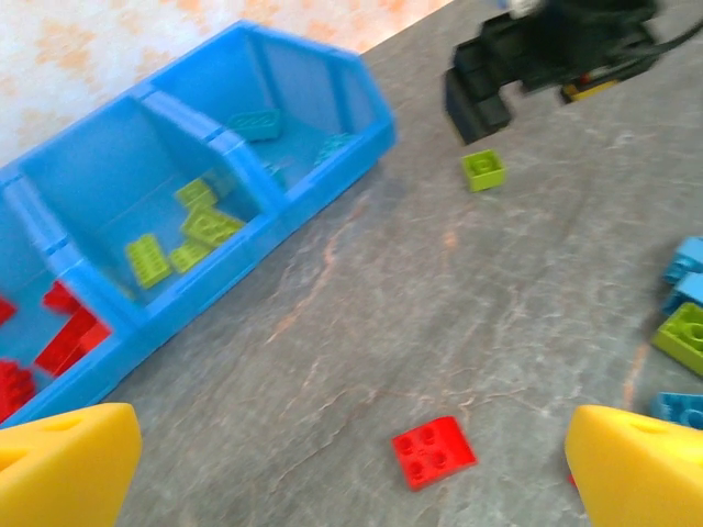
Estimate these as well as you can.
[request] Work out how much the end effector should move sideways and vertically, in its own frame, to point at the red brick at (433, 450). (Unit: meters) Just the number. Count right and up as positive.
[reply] 0.054, -0.160
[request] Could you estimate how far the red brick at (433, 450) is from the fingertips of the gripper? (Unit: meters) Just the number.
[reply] 0.214
